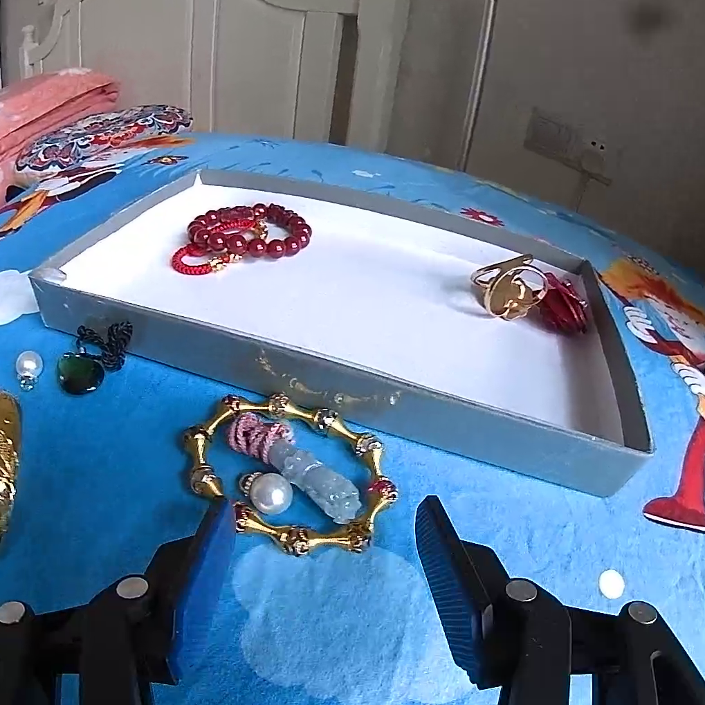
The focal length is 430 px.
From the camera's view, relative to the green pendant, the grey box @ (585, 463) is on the right.
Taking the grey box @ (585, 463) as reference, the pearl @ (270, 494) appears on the left side in the photo.
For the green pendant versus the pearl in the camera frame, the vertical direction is up.
